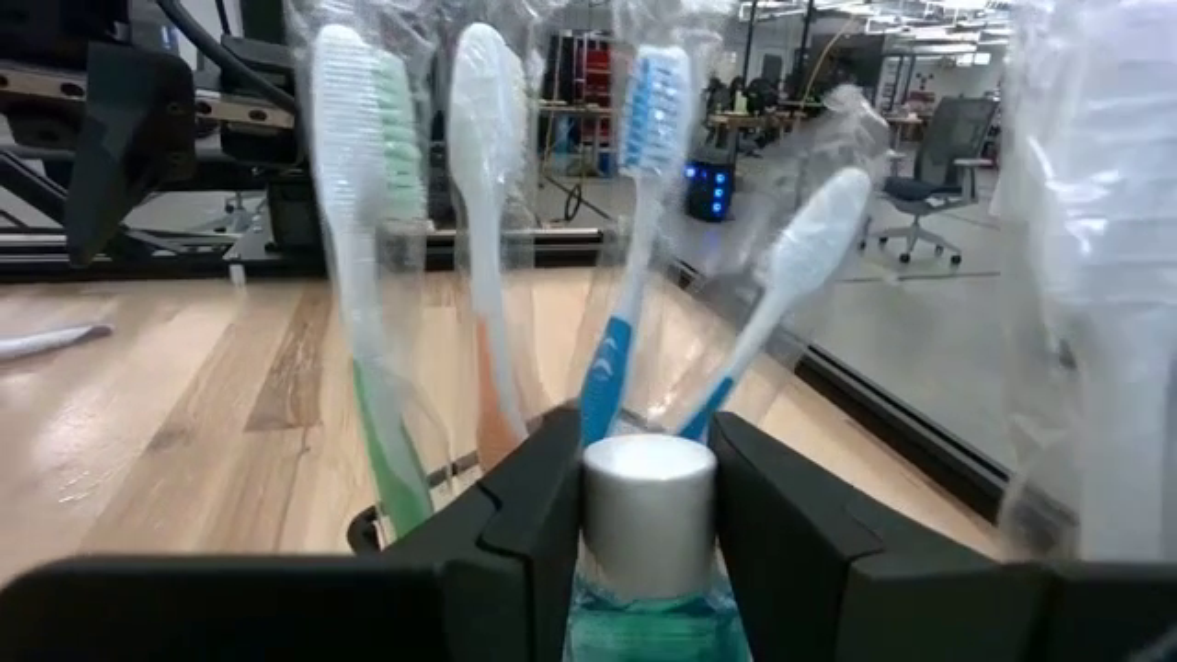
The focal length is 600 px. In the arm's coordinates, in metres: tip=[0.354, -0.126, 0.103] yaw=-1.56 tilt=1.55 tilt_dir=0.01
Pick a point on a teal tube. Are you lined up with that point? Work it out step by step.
Teal tube: pixel (648, 563)
Spot straight below the gripper: below the picture
Error right in the picture ≈ -0.001 m
Error up in the picture ≈ -0.025 m (measured parallel to the ground, though from here the point appears above the landing spot)
Picture right, in the arm's axes = (cos(yaw), sin(yaw)) = (cos(-1.56), sin(-1.56)) = (0.011, -1.000)
Picture up, in the arm's axes = (-sin(yaw), cos(yaw)) = (1.000, 0.011)
Move = error right × picture right + error up × picture up = -0.001 × (0.011, -1.000) + (-0.025) × (1.000, 0.011) = (-0.025, 0.001) m
Goal = tip + move = (0.354, -0.126) + (-0.025, 0.001) = (0.329, -0.125) m
Distance to move = √((-0.025)² + 0.001²) = 0.025 m
Lined up (within 0.02 m)? 0.025 ≥ 0.02, so no
